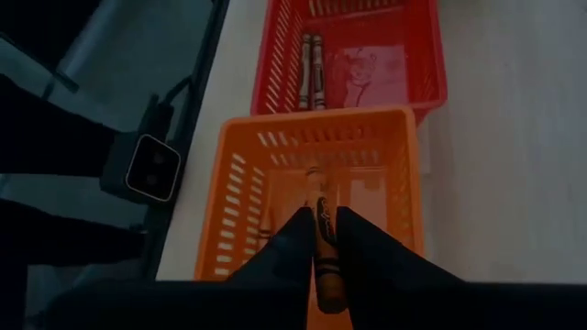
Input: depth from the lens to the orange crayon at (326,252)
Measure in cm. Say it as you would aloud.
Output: nine centimetres
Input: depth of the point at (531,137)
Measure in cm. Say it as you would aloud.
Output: nineteen centimetres
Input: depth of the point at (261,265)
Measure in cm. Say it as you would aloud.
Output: six centimetres
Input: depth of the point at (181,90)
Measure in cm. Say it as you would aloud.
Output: twenty-nine centimetres
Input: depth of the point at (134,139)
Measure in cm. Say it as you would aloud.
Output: twenty-one centimetres
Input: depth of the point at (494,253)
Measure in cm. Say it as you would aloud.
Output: seventeen centimetres
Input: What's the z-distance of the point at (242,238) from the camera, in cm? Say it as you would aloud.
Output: nineteen centimetres
